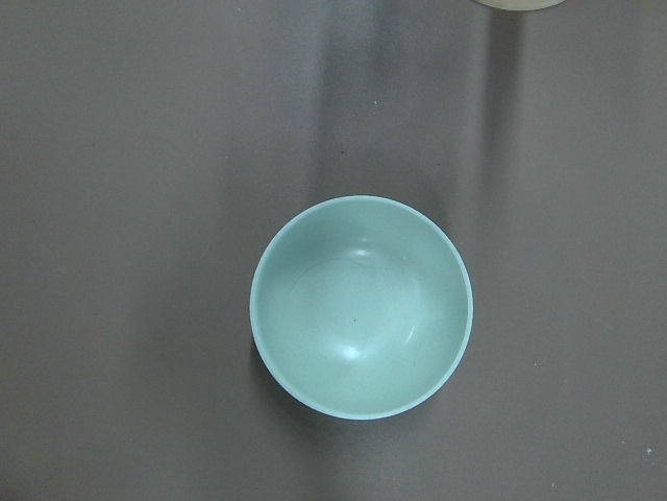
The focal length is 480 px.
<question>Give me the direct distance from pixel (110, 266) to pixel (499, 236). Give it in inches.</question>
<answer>11.1</answer>
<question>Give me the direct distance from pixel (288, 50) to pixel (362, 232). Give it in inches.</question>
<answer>5.9</answer>
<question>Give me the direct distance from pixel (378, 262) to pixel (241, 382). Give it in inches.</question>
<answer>5.1</answer>
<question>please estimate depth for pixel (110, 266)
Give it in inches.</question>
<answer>13.7</answer>
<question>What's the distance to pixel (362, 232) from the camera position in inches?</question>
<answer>13.0</answer>
